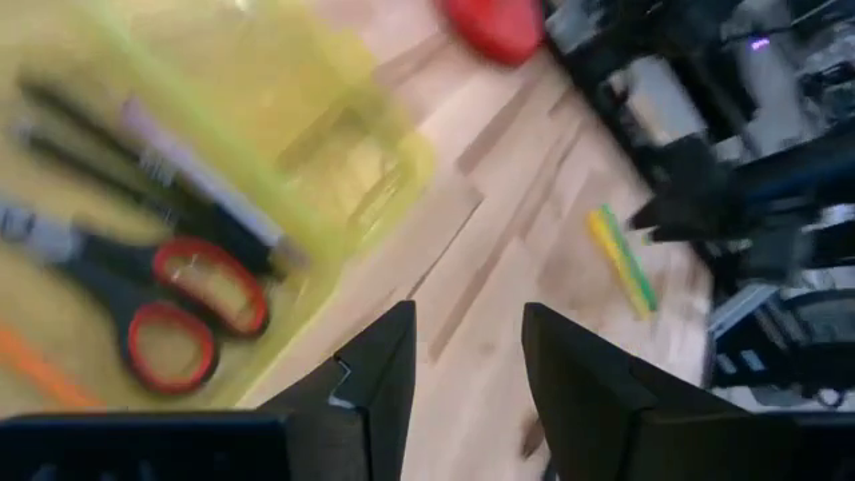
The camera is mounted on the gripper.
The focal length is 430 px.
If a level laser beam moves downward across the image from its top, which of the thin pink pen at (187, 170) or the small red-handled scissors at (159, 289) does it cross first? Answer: The thin pink pen.
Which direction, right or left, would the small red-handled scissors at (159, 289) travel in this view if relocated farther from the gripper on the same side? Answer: Left.
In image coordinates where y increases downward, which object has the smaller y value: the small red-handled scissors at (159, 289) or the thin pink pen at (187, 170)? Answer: The thin pink pen.
